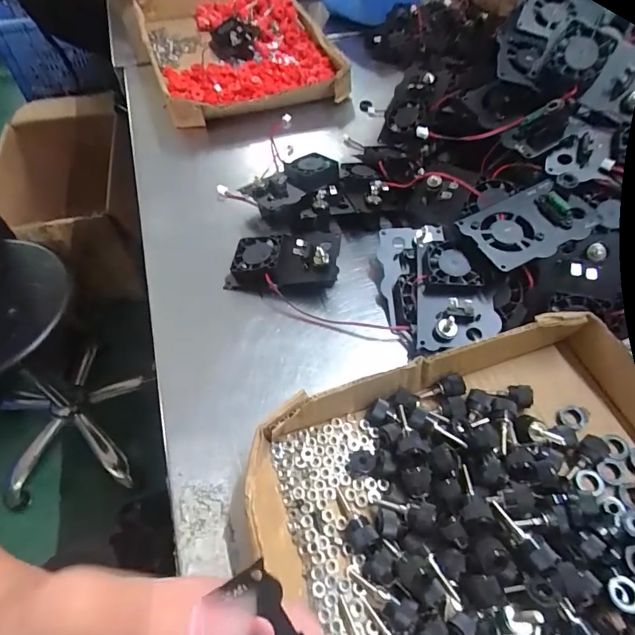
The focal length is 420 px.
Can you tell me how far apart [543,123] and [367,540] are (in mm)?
307

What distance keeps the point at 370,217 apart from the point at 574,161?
15.9cm

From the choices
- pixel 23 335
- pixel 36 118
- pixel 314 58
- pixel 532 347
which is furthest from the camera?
pixel 36 118

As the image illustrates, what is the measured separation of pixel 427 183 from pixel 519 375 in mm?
173

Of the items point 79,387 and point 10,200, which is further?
point 10,200

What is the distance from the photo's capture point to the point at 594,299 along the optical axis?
0.947 feet

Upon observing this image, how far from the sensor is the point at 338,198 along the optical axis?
0.375 meters

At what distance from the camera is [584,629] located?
0.200m

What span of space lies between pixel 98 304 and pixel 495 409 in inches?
46.63

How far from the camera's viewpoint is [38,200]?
4.102 ft

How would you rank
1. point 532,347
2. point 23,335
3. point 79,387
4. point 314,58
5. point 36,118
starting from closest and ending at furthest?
point 532,347 < point 314,58 < point 23,335 < point 79,387 < point 36,118

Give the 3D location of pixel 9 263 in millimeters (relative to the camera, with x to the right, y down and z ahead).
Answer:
(-539, -95, 736)

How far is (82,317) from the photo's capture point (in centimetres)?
119.8

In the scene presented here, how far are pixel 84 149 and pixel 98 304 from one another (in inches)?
16.47

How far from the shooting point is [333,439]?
0.263 meters

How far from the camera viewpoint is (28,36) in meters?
1.497

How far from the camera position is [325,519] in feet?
0.775

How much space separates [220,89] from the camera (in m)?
0.491

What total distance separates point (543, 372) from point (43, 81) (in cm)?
205.5

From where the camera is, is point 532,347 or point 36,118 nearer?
point 532,347

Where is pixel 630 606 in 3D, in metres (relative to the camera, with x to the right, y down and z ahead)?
(0.152, 0.140, 0.205)

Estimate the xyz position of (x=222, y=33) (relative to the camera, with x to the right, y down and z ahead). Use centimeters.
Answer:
(-12.5, -37.1, 55.1)

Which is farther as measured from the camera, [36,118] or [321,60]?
[36,118]
